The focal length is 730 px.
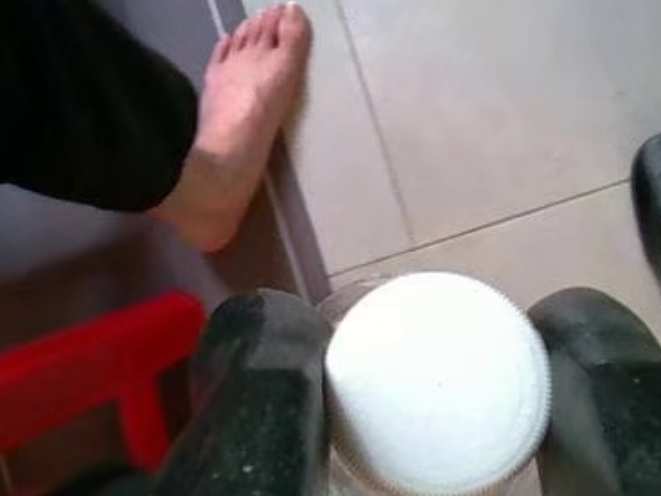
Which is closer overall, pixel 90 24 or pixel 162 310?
pixel 90 24

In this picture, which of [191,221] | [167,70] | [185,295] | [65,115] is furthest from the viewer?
[185,295]

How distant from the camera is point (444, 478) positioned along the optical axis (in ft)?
0.258

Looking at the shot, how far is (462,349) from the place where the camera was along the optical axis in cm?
8.2

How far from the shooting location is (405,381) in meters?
0.081

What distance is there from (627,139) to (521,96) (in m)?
0.095

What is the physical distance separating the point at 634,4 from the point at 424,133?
0.659 ft

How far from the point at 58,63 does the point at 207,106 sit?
0.266 metres

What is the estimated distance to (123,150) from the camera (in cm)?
46.3

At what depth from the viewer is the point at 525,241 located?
625 millimetres

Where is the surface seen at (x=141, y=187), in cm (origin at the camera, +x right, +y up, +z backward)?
(-12.6, 4.0, -50.7)

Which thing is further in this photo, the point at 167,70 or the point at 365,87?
the point at 365,87

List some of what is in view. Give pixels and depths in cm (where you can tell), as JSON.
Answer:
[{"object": "tiled floor", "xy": [552, 24], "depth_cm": 61.7}, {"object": "white-capped clear jar", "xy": [435, 403]}]

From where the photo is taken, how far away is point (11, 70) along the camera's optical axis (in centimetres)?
37.3

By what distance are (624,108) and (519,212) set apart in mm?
120

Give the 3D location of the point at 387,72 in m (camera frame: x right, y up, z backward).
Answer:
(0.052, 0.156, -0.662)

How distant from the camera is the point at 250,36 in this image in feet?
2.227

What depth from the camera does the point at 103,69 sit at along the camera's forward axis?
42.7cm
